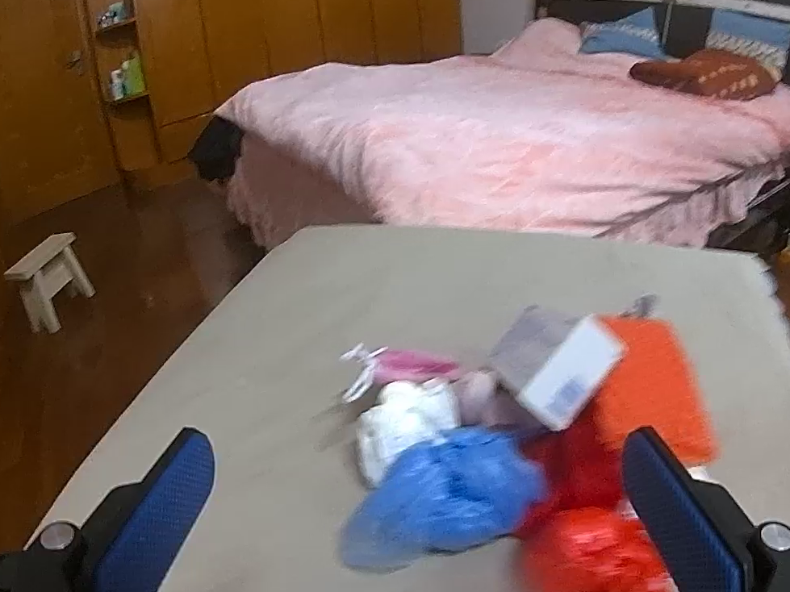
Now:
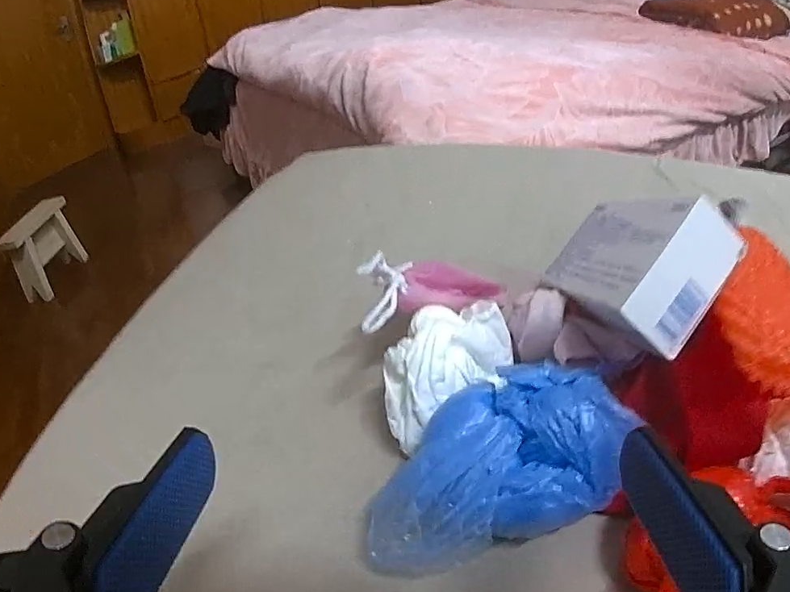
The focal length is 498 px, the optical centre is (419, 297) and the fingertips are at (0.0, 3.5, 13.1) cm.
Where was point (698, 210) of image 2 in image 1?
[584, 326]
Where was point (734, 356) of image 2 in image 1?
[600, 431]
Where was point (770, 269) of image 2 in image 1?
[654, 362]
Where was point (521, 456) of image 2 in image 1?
[449, 492]
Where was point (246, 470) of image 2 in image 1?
[252, 496]
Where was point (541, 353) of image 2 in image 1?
[475, 420]
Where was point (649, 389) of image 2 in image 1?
[552, 449]
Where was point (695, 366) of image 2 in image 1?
[582, 435]
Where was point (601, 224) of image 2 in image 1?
[527, 324]
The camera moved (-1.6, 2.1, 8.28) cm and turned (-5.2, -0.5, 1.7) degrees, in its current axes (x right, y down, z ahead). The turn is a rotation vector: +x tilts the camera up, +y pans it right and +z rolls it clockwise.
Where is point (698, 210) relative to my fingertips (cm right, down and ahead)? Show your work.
Match in image 1: (584, 326)
Lens distortion: too large to triangulate
Estimated depth ~ 15.8 cm
Right of the camera ~ 10.1 cm
Down from the camera ~ -3.2 cm
Offset = (right, down, depth) - fingertips = (10.1, -3.2, 15.8) - (0.0, 3.5, 13.1) = (10.1, -6.7, 2.7) cm
Between the fingers? no
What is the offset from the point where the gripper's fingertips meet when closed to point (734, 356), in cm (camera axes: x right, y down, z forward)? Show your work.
Match in image 1: (600, 431)
Lens distortion: too large to triangulate
Estimated depth ~ 14.4 cm
Right of the camera ~ 10.7 cm
Down from the camera ~ 2.0 cm
Offset = (right, down, depth) - fingertips = (10.7, 2.0, 14.4) - (0.0, 3.5, 13.1) = (10.7, -1.5, 1.3) cm
Between the fingers? no
